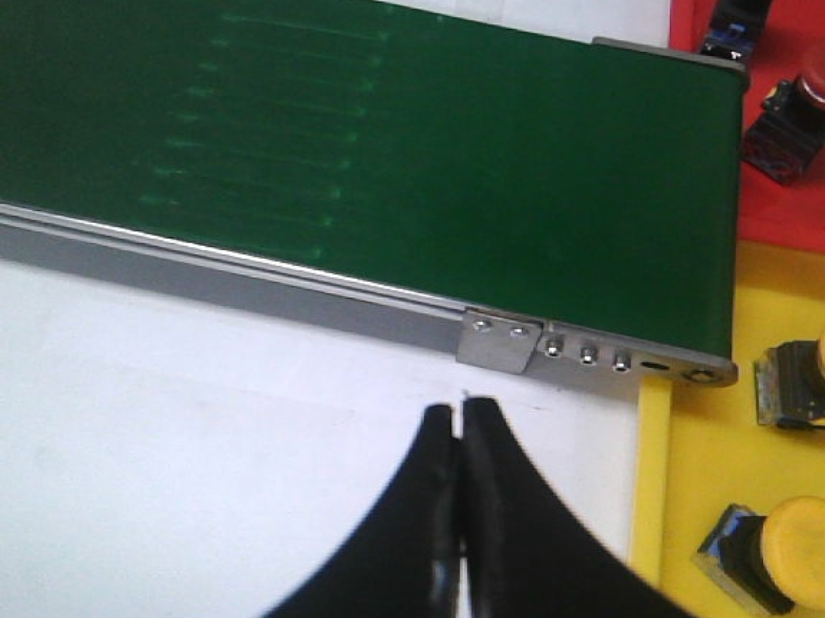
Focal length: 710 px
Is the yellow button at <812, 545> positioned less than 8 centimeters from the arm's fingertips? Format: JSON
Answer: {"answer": false}
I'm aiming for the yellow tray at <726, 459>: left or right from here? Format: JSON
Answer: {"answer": "right"}
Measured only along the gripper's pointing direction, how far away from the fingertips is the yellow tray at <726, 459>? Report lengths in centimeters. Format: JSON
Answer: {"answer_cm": 18.7}
